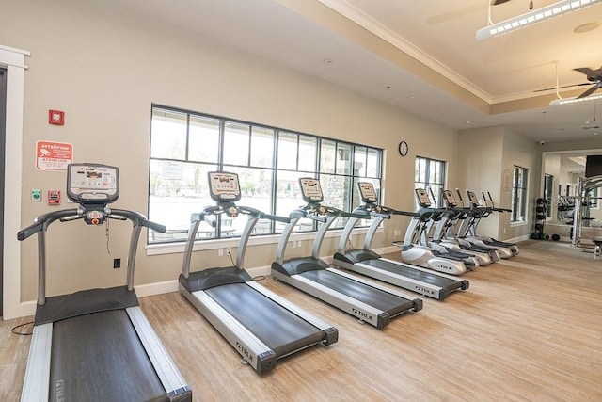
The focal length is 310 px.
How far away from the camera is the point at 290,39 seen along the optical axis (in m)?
4.07

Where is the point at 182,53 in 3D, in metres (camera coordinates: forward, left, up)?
(3.91, 1.51, 1.88)

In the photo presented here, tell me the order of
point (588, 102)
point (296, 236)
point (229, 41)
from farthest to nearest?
point (588, 102)
point (296, 236)
point (229, 41)

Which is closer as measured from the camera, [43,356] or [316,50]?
[43,356]

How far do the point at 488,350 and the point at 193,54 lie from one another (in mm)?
4677

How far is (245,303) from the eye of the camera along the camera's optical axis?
3234 mm

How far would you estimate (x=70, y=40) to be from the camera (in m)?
3.20

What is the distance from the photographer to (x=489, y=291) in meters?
4.49

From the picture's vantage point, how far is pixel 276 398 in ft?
6.73

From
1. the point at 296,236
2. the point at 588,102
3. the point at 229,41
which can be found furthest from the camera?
the point at 588,102

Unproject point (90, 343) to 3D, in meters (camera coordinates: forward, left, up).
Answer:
(2.29, 1.58, -1.06)

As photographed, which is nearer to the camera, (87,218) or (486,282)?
(87,218)

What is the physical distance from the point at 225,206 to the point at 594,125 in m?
10.1

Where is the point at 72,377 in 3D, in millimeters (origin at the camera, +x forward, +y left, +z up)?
(1913, 1426, -1105)

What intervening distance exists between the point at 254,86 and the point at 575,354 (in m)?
4.81

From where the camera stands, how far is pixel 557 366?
101 inches

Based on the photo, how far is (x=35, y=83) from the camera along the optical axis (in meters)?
3.05

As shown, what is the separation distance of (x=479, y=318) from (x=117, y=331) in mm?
3675

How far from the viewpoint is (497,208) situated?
8.09m

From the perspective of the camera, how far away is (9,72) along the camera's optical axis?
9.55ft

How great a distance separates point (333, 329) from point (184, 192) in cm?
268

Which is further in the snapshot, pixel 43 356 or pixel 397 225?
pixel 397 225

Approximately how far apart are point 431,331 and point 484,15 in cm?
403
